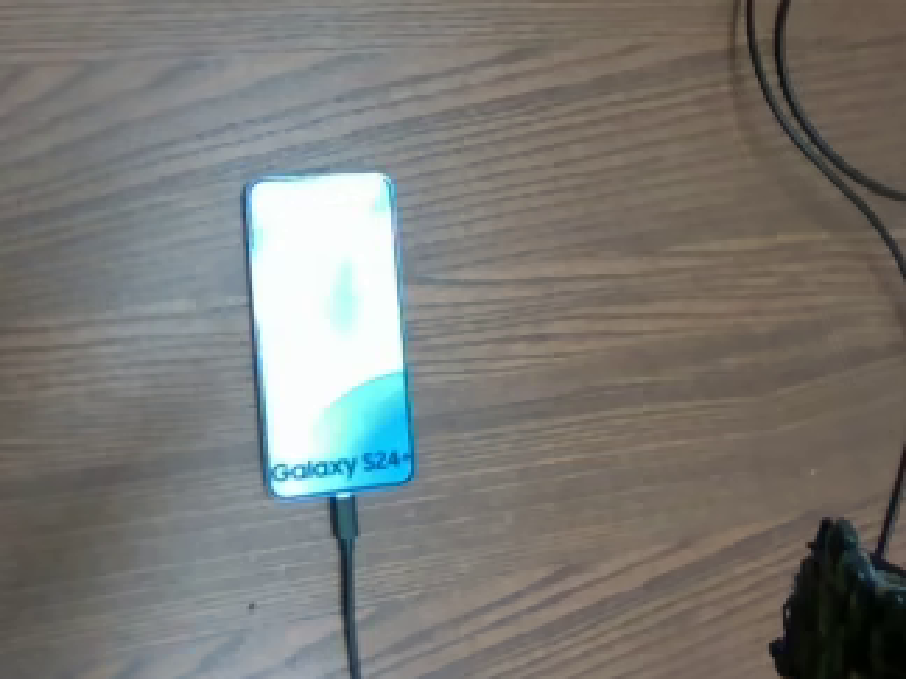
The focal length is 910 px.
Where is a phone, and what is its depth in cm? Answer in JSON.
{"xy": [322, 219], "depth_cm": 45.6}
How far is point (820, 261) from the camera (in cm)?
54.8
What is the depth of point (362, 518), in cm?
45.8
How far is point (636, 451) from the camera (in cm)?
50.3
